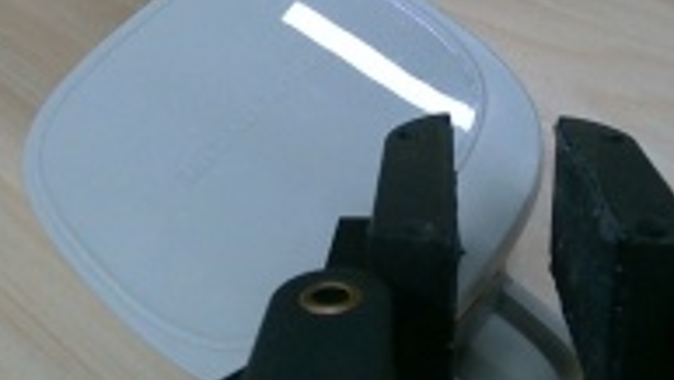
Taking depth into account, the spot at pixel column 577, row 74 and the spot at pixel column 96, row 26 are 19.5 centimeters apart.
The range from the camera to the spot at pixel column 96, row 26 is 32.2 centimeters.
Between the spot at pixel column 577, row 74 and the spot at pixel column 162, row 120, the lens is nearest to the spot at pixel column 162, row 120.
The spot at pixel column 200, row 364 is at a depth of 13.0 centimeters.
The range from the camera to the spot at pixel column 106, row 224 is 15.8 centimeters.
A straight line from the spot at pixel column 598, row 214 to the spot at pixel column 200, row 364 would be 7.6 centimeters long.
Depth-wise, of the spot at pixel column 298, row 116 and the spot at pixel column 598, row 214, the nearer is the spot at pixel column 598, row 214.
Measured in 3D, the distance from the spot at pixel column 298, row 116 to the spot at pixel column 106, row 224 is 4.3 centimeters.
